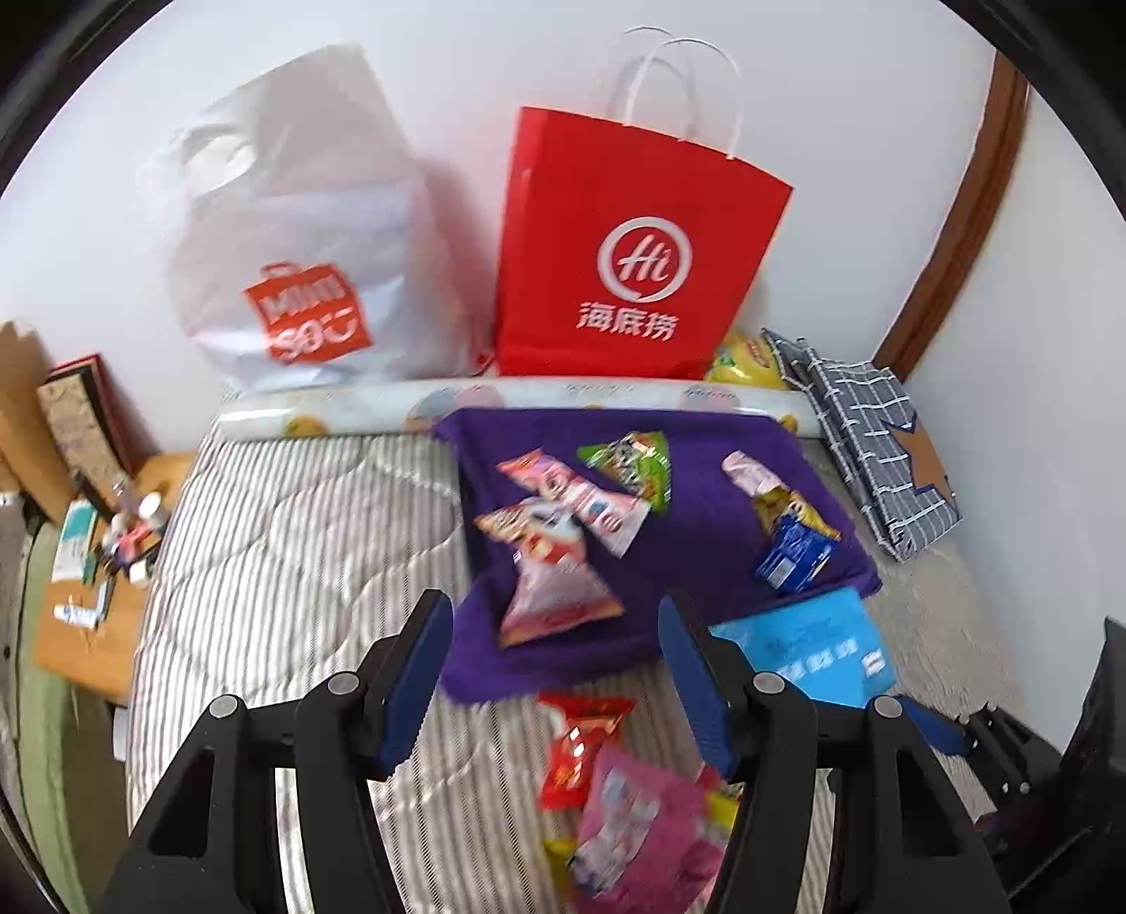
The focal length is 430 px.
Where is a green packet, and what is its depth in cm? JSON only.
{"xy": [635, 461], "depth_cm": 32.0}
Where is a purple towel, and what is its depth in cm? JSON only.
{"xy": [705, 547], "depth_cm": 32.7}
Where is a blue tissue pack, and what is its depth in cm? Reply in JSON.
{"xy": [823, 642], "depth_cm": 21.9}
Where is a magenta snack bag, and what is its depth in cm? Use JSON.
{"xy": [647, 855], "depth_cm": 13.1}
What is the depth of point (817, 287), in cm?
49.3
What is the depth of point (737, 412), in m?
0.41
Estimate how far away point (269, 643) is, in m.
0.22
